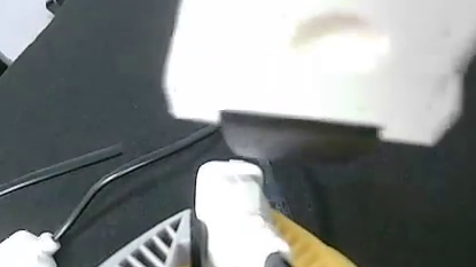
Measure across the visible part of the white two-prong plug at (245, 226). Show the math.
Physical span ≈ 1.5 cm
Endpoints: (207, 236), (272, 220)
Span in the image = √((272 − 207)² + (236 − 220)²) = 67 px
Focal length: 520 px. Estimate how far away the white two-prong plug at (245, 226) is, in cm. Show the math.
Distance = focal length × physical span / span in the image = 520 × 1.5 / 67 = 11.6 cm
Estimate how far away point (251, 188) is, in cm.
12.5
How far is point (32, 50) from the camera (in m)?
0.420
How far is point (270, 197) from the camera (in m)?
0.241
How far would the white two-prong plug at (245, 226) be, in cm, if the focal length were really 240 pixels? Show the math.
Distance = focal length × physical span / span in the image = 240 × 1.5 / 67 = 5.4 cm
